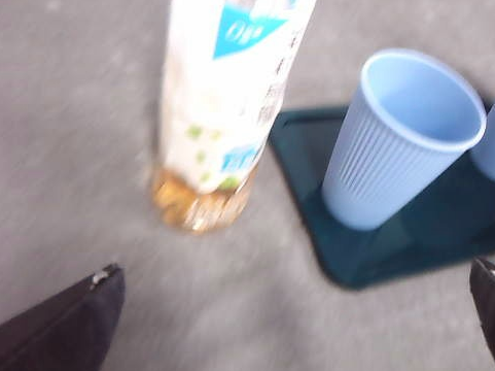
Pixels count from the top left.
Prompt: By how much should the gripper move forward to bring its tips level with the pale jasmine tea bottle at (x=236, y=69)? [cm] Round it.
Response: 10 cm

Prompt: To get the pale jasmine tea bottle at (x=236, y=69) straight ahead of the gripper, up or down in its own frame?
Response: up

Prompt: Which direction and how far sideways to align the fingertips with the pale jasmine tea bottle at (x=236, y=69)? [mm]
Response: 29 mm to the left

